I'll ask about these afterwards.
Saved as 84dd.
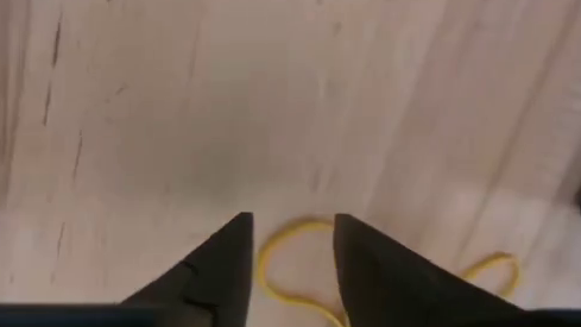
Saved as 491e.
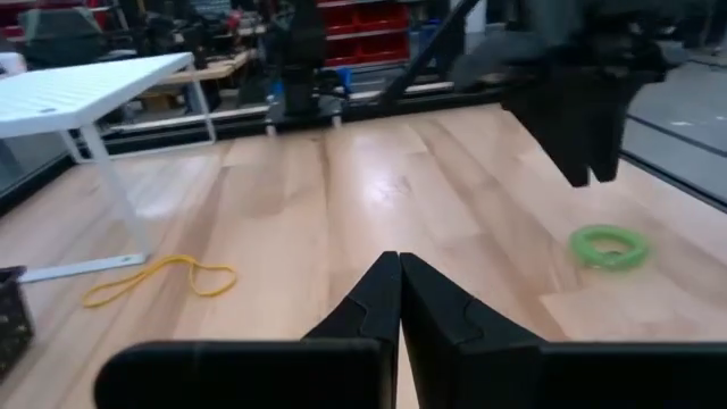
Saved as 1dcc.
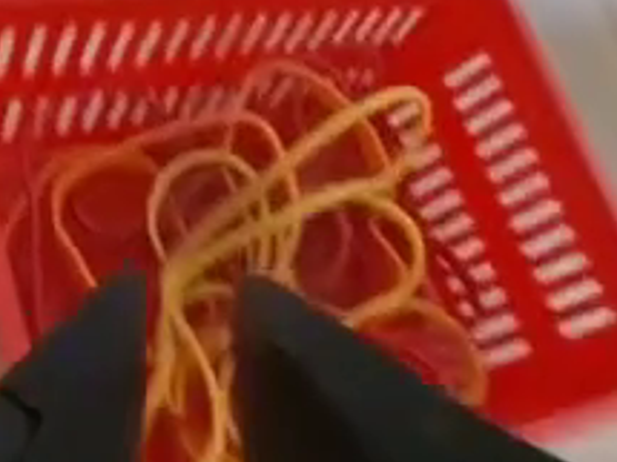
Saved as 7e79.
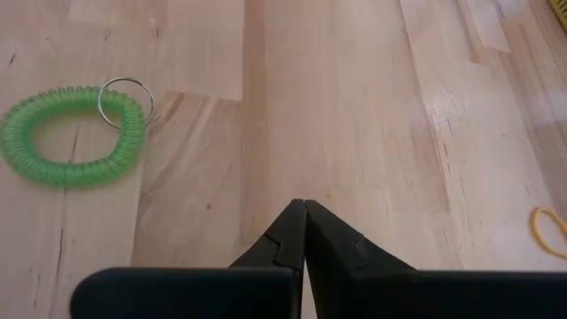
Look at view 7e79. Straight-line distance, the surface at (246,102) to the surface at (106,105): 7.0 centimeters.
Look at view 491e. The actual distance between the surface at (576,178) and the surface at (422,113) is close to 39.9 centimeters.
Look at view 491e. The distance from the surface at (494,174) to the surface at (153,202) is 39.5 centimeters.
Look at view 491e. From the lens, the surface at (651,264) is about 26.3 centimeters away.
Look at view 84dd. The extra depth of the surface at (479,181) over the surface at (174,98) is 4.8 centimeters.
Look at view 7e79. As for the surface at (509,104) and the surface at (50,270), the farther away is the surface at (509,104).
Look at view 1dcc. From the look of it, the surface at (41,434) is 6.6 centimeters from the camera.
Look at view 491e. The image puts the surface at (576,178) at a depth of 25.0 centimeters.
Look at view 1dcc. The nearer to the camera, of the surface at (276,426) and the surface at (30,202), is the surface at (276,426).
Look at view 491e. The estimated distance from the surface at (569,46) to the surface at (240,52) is 224.0 centimeters.
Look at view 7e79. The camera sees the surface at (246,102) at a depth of 16.5 centimeters.
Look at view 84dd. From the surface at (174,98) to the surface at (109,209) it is 3.7 centimeters.
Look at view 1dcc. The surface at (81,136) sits 22.4 centimeters from the camera.
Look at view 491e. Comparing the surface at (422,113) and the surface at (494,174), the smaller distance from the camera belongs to the surface at (494,174).
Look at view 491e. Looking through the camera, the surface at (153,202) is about 43.1 centimeters away.
